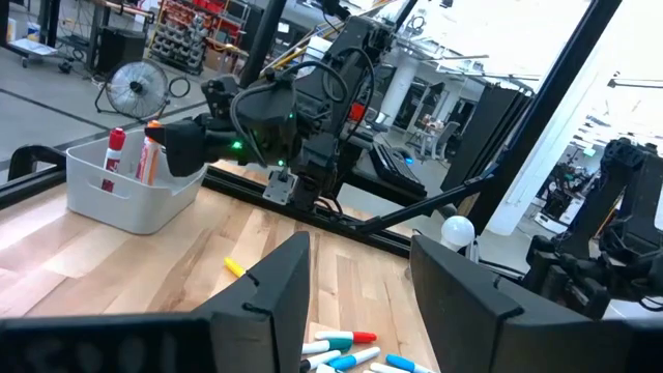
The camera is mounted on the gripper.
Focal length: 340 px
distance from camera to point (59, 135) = 237.4 centimetres.
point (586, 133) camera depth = 433.0 centimetres.
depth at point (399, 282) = 63.1 centimetres.
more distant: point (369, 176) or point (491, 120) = Point (491, 120).
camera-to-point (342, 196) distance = 106.5 centimetres.
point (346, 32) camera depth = 53.9 centimetres.
